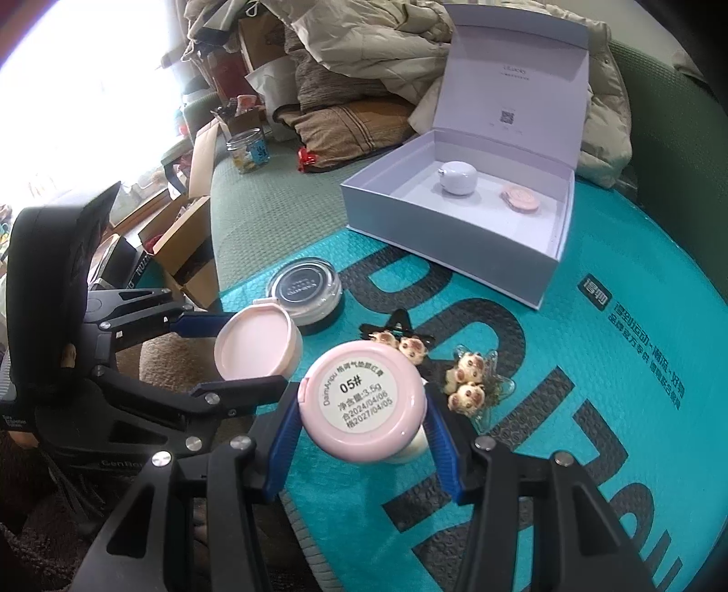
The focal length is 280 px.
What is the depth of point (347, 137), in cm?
40.9
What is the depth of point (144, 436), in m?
0.081
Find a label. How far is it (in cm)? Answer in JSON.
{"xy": [357, 393], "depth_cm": 9.6}
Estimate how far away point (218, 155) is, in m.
0.621
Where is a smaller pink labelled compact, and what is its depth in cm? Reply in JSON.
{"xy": [259, 342], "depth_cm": 16.2}
